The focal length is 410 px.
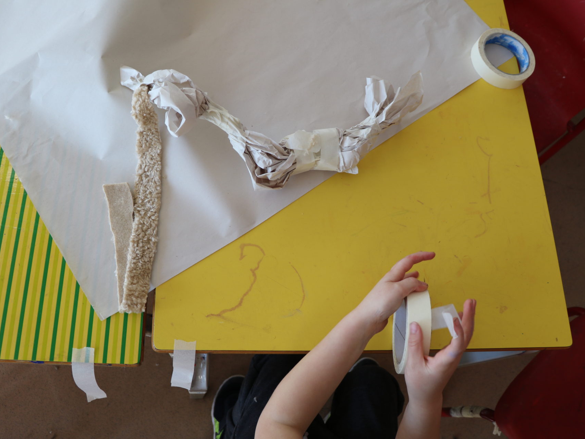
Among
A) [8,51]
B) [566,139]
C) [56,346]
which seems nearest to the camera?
[56,346]

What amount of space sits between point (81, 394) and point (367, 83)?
103cm

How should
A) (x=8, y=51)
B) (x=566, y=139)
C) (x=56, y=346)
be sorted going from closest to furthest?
1. (x=56, y=346)
2. (x=8, y=51)
3. (x=566, y=139)

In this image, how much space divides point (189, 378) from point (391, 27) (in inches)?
27.3

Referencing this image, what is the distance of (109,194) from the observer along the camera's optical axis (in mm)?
620

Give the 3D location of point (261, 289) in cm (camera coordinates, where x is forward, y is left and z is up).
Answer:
(61, 5, -11)

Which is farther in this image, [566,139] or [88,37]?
[566,139]

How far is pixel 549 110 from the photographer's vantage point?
0.92 metres

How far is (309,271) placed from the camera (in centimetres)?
63

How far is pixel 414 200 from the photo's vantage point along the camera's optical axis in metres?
0.67

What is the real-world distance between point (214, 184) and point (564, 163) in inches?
48.8

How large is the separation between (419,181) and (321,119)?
0.19 metres

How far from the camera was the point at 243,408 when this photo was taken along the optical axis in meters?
0.79

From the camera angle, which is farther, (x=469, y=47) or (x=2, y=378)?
(x=2, y=378)

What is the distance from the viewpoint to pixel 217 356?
1111mm

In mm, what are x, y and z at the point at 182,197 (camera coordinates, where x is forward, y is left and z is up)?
(643, 174, 35)

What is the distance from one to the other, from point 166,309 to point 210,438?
25.5 inches

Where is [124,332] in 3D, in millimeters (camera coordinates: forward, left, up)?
(593, 245, -165)

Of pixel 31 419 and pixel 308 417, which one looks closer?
pixel 308 417

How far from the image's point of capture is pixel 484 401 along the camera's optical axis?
1.16 m

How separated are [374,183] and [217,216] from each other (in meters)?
0.26

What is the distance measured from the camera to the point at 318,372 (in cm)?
60

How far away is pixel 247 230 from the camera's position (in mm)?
635
